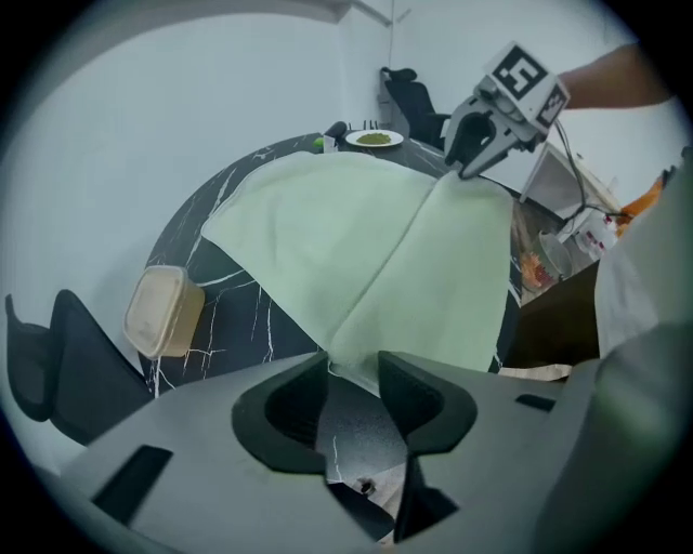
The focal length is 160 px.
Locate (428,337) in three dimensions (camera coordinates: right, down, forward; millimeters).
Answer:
(70, 55, 130)

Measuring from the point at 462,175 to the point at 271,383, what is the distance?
0.32 meters

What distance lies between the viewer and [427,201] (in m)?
0.21

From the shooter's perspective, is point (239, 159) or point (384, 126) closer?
point (239, 159)

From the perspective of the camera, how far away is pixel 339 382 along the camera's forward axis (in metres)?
0.12

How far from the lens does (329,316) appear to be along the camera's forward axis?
151mm

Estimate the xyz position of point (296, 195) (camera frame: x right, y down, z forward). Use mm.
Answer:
(-88, -133, 248)

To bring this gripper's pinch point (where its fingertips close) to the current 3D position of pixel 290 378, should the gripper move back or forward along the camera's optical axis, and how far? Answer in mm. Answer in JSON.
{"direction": "back", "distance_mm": 38}

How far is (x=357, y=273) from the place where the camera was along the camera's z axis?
17.0 centimetres

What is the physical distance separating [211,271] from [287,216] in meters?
0.14

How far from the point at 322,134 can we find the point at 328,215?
0.46 meters

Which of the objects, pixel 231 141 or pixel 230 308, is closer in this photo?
pixel 230 308

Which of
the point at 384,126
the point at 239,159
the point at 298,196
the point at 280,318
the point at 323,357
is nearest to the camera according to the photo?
the point at 323,357

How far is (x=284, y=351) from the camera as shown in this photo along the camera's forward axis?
0.464 ft

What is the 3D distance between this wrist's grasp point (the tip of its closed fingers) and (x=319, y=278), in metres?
0.09

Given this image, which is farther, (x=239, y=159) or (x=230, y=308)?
(x=239, y=159)

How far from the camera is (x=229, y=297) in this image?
176 millimetres

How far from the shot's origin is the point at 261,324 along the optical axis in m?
0.16

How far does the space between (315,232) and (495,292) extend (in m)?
0.22

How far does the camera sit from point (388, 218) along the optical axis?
203 mm

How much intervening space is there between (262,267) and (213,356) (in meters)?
0.12

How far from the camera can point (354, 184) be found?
0.25 meters

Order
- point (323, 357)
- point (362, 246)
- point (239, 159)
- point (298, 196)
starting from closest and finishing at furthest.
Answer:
point (323, 357), point (362, 246), point (298, 196), point (239, 159)

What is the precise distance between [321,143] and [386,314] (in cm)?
44.0

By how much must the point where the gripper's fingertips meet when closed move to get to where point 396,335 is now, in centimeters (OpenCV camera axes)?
(3.2, -0.2, 2.0)

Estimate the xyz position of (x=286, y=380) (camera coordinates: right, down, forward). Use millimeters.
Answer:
(-31, 52, 69)

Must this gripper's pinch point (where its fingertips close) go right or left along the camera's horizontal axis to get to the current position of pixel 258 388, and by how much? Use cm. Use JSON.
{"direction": "left", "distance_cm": 4.8}
